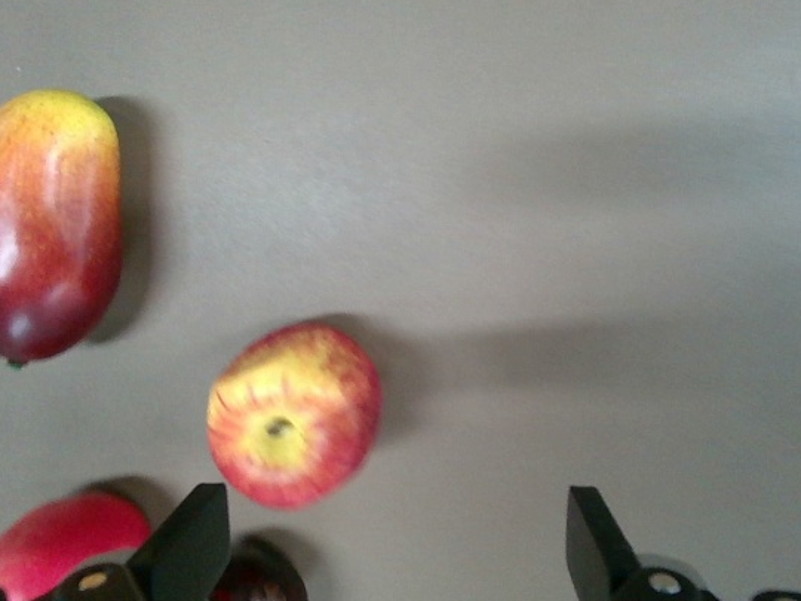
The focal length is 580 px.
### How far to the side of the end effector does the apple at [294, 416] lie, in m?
0.045 m to the left

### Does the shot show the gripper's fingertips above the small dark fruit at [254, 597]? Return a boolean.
true

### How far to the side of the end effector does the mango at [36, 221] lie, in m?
0.150 m to the left

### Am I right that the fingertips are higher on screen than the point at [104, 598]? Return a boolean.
true

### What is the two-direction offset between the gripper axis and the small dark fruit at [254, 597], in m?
0.071 m to the left, 0.082 m down

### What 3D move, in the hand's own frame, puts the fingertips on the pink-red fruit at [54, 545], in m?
0.159 m to the left, 0.055 m down, 0.085 m forward

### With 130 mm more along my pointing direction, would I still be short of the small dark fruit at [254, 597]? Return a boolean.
false

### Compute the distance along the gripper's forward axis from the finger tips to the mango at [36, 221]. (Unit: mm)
73 mm

